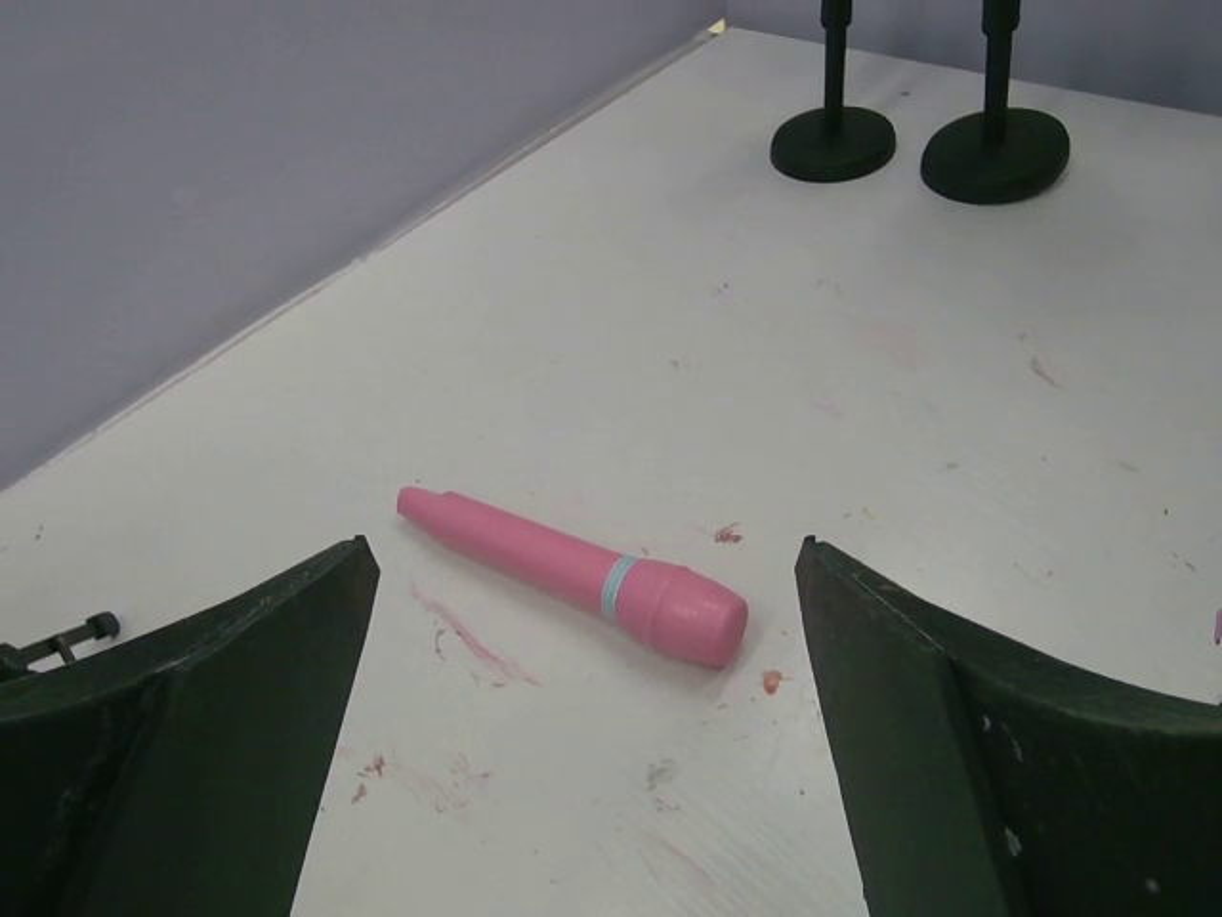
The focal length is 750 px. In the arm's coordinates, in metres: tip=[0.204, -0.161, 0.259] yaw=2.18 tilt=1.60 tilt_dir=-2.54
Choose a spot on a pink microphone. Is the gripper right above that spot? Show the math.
Pink microphone: at (684, 616)
Going straight down, the gripper lands at: (709, 871)
Gap right in the picture: about 0.001 m
Gap up in the picture: about 0.105 m
Picture right, in the arm's axes = (cos(yaw), sin(yaw)) = (cos(2.18), sin(2.18)) = (-0.572, 0.820)
Picture up, in the arm's axes = (-sin(yaw), cos(yaw)) = (-0.820, -0.572)
Move = gap right * picture right + gap up * picture up = 0.001 * (-0.572, 0.820) + 0.105 * (-0.820, -0.572) = (-0.087, -0.059) m
Goal = tip + move = (0.204, -0.161) + (-0.087, -0.059) = (0.117, -0.220) m
Length of the move = sqrt((-0.087)^2 + (-0.059)^2) = 0.105 m
Lined up (within 0.02 m)? 0.105 >= 0.02, so no
